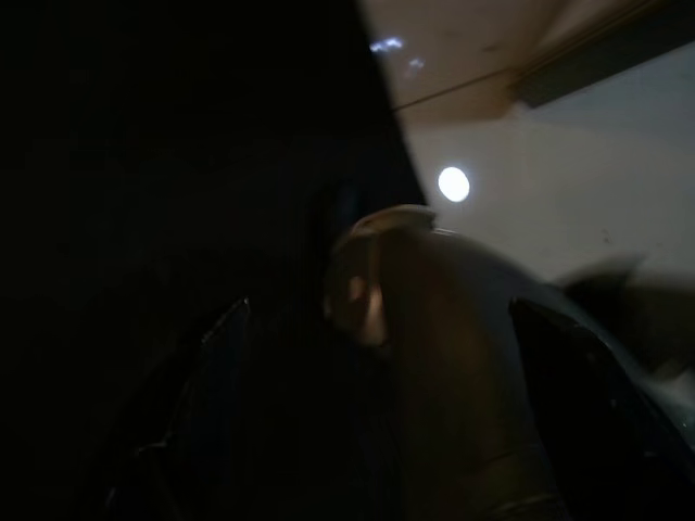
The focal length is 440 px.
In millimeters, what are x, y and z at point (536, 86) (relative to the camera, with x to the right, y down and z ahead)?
(288, -268, 656)

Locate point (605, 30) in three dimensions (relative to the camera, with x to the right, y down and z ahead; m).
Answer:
(0.303, -0.271, 0.504)

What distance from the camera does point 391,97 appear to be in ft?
1.92

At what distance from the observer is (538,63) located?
0.64 m

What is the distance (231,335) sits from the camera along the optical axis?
10.1cm

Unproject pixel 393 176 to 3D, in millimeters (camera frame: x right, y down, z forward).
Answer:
(63, -116, 594)

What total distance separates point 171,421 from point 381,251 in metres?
0.18

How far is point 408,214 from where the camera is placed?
298 mm

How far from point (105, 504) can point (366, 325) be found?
0.20 metres

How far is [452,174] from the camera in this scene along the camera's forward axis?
2.154ft

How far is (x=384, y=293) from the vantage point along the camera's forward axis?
0.713ft

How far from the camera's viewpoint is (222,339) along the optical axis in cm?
9.3

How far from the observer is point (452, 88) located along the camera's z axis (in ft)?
2.11

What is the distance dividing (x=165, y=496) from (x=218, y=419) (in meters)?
0.02

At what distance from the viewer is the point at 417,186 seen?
0.59 m

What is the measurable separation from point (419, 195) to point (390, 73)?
0.622 ft

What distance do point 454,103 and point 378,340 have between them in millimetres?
508
